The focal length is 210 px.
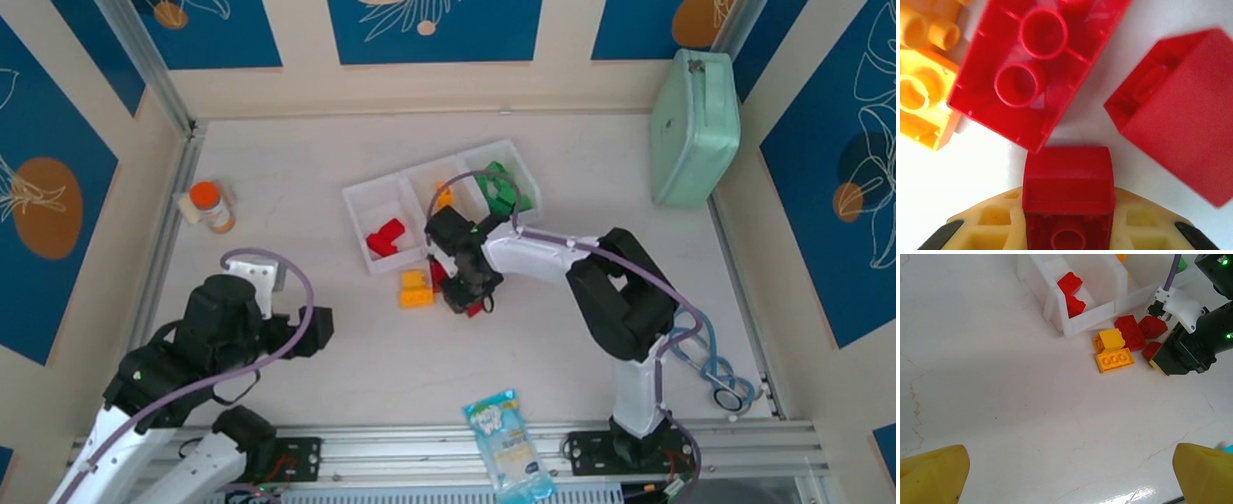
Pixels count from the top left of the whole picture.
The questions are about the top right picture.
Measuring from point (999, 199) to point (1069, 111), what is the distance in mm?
43

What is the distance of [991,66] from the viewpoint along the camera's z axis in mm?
67

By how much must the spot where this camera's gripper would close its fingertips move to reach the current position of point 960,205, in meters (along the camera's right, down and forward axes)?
(-0.053, 0.006, 0.006)

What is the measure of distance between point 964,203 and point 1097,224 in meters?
0.068

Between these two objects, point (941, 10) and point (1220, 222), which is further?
point (1220, 222)

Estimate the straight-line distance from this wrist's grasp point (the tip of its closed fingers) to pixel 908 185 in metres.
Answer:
0.077

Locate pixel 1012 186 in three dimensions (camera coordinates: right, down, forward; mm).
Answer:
(-25, 28, 95)

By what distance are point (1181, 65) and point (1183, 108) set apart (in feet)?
0.036

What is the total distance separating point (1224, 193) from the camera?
6.1 centimetres

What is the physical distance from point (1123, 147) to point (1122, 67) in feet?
0.108

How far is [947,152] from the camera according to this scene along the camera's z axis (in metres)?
0.091

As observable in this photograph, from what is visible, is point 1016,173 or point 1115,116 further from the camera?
point 1016,173

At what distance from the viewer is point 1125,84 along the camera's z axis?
74 millimetres

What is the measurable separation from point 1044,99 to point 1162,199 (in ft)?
0.236

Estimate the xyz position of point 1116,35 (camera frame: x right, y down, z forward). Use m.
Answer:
(0.018, -0.032, 0.073)

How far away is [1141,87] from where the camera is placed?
0.068m

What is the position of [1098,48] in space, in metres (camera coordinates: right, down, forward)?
(0.009, -0.021, 0.055)

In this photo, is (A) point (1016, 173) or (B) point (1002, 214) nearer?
(B) point (1002, 214)

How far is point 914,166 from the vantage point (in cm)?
9.4

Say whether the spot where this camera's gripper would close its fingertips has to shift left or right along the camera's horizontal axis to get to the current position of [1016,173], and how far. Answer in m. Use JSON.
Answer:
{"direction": "left", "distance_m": 0.023}

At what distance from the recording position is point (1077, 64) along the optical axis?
0.201 ft

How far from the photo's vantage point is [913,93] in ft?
0.244

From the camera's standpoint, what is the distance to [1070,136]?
0.086 metres

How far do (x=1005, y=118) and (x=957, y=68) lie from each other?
0.027 m

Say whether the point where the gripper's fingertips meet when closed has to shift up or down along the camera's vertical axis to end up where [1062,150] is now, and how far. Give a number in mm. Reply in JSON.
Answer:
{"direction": "up", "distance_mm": 24}
